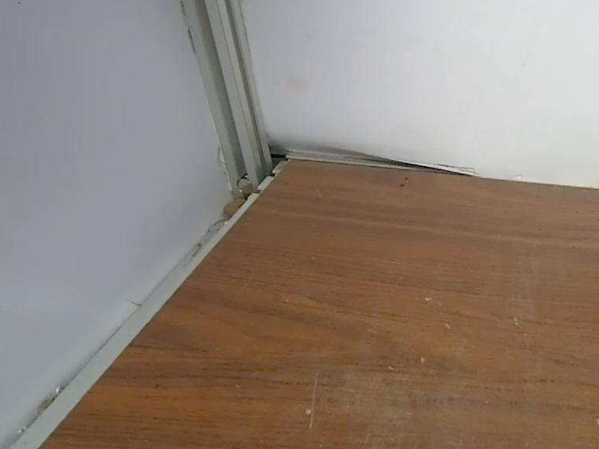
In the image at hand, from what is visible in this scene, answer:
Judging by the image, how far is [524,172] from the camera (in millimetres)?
429

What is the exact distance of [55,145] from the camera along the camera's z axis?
0.364m

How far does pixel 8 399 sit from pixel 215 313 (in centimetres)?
10.6

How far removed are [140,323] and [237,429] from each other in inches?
4.12

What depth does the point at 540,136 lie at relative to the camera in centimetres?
41.5

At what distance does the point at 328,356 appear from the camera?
0.920ft

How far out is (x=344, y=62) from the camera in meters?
0.467

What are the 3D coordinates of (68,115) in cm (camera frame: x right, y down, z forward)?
(-12.5, -5.4, 37.2)

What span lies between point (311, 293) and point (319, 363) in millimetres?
57

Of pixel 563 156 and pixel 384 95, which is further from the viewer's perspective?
pixel 384 95

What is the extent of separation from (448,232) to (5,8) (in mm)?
260

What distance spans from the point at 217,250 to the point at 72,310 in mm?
88

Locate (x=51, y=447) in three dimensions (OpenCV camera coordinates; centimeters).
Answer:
(-10.8, 9.6, 26.9)

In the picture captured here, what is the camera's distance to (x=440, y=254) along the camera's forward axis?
34.0 cm

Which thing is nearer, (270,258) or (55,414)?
(55,414)

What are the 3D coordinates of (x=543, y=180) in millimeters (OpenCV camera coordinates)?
(206, -38, 423)

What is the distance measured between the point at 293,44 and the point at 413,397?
1.052 ft

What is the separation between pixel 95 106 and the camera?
391mm

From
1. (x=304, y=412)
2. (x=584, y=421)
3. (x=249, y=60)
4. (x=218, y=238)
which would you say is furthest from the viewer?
(x=249, y=60)

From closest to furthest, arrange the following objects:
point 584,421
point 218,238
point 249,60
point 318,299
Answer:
1. point 584,421
2. point 318,299
3. point 218,238
4. point 249,60

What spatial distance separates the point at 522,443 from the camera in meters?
0.210

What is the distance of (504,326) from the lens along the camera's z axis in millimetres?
273

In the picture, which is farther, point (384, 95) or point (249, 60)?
point (249, 60)
